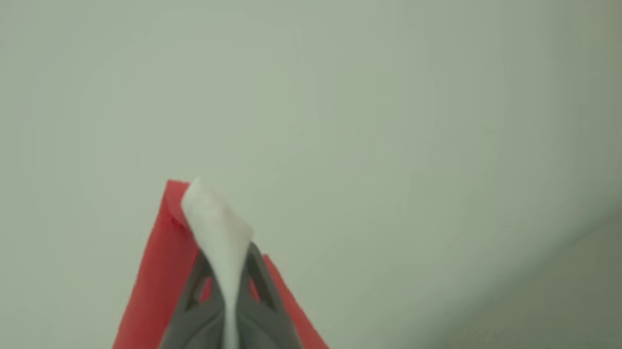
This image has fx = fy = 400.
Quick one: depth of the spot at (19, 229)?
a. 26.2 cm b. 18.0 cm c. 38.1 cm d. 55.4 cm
c
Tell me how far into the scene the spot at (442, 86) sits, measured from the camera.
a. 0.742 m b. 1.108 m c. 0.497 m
a
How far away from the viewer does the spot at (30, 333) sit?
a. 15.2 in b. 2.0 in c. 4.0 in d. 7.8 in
a
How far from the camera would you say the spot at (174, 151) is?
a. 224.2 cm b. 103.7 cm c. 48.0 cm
c
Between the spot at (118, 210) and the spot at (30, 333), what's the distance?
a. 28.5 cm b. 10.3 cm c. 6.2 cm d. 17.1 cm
d
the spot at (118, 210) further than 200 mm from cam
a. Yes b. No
a
